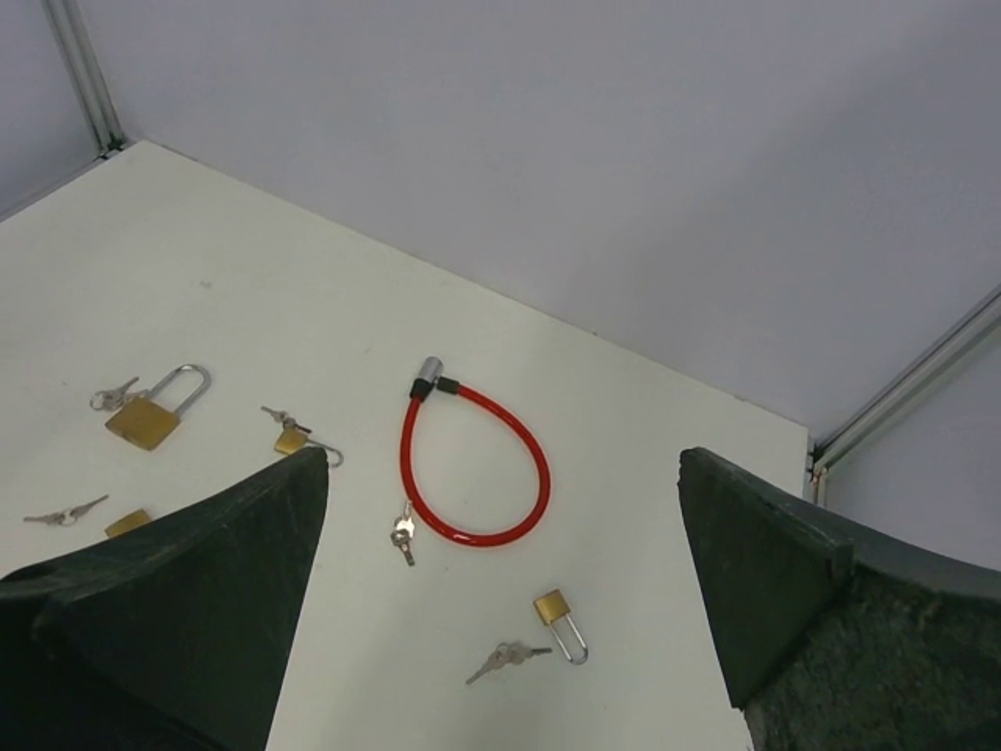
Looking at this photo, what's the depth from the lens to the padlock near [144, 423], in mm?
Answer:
around 651 millimetres
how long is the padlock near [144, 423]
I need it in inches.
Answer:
around 4.7 inches
